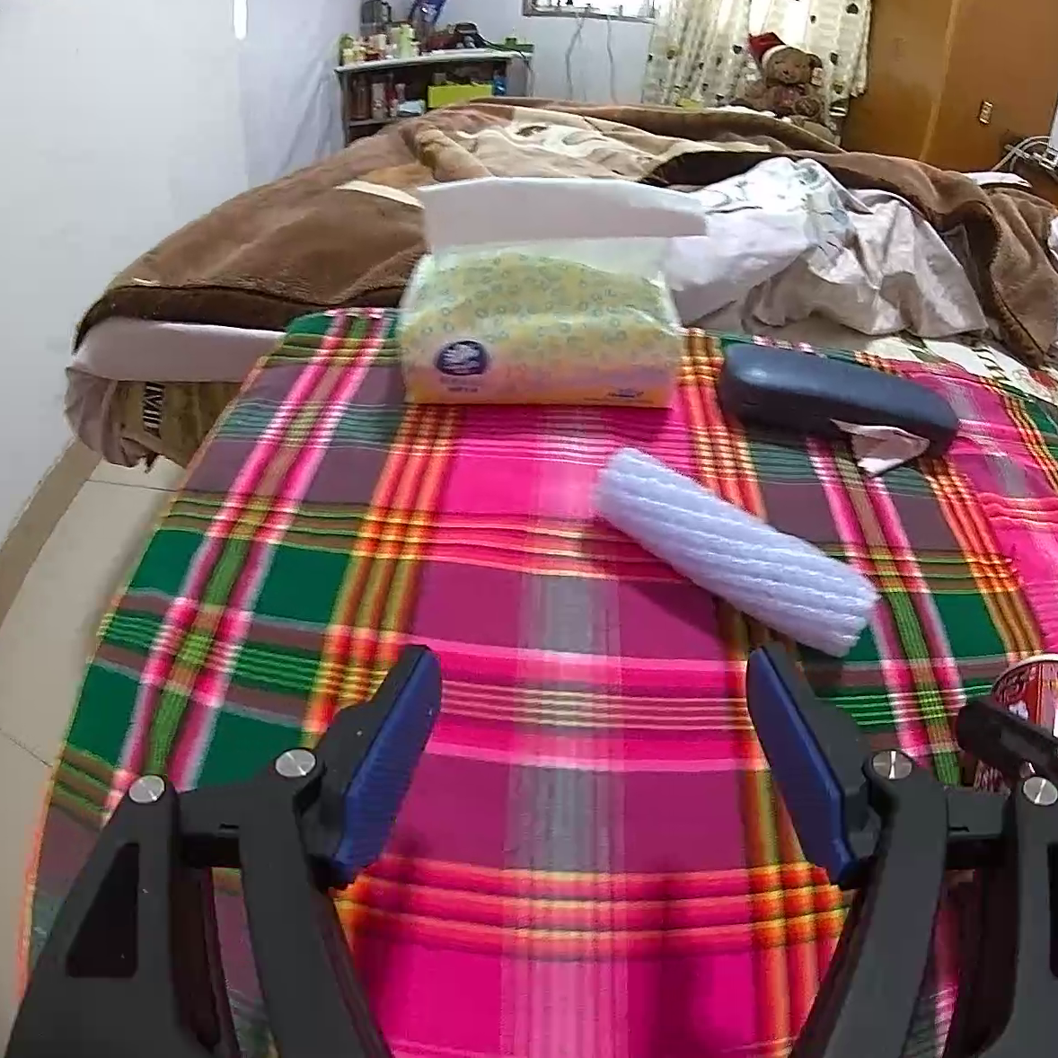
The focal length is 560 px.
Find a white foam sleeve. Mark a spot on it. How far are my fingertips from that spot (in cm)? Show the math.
Where the fingertips would meet: pixel (590, 656), depth: about 13.1 cm
White foam sleeve: pixel (735, 551), depth: about 19.2 cm
Forward = object depth - fingertip depth = 19.2 - 13.1 = 6.1 cm
Right of the fingertips: about 5.1 cm
Down from the fingertips: about -2.1 cm
Straight-line distance = sqrt(forward^2 + right^2 + down^2) = sqrt(6.1^2 + 5.1^2 + (-2.1)^2) = 8.2 cm
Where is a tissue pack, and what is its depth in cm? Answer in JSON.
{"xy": [541, 331], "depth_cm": 24.5}
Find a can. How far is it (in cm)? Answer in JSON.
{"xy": [1048, 703], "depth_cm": 13.2}
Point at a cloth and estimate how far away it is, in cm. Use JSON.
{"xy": [285, 572], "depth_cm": 19.5}
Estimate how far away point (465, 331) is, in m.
0.241
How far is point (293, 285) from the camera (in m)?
0.393
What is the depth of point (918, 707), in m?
0.179
